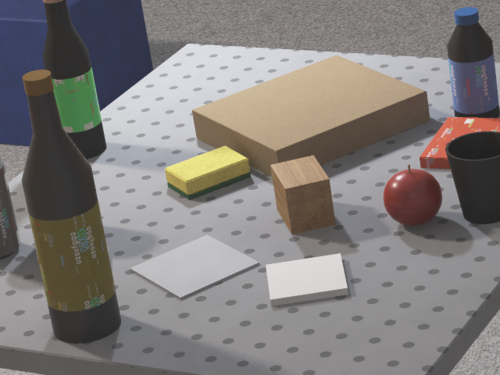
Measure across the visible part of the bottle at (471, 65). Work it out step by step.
True span ≈ 14.1 cm
Endpoints: (465, 7), (477, 117)
Apparent span = √((477 - 465)² + (117 - 7)²) = 111 px
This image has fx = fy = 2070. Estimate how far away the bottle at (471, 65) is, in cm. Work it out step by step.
Distance from the camera = focal length × true span / apparent span = 2070 × 14.1 / 111 = 262.9 cm
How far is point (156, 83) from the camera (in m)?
2.916
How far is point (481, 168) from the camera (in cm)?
233.0
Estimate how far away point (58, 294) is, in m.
2.231
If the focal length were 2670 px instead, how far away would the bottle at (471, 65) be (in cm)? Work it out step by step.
Distance from the camera = focal length × true span / apparent span = 2670 × 14.1 / 111 = 339.2 cm
